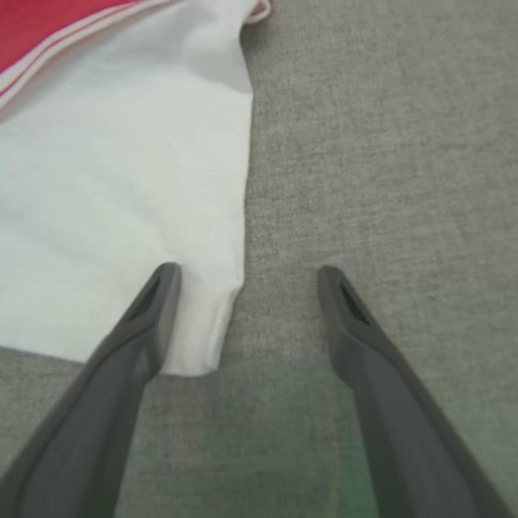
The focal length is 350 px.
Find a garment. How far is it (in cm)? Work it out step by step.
Pixel: (38, 195)
Edges: (22, 349), (52, 34)
Span in the image = √((52 − 22)² + (349 − 34)²) = 316 px
Physical span ≈ 10.2 cm
Depth = focal length × physical span ÷ span in the image = 350 × 10.2 ÷ 316 = 11.3 cm
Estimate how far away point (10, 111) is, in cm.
11.8
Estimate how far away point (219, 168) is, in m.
0.11
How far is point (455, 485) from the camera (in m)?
0.05
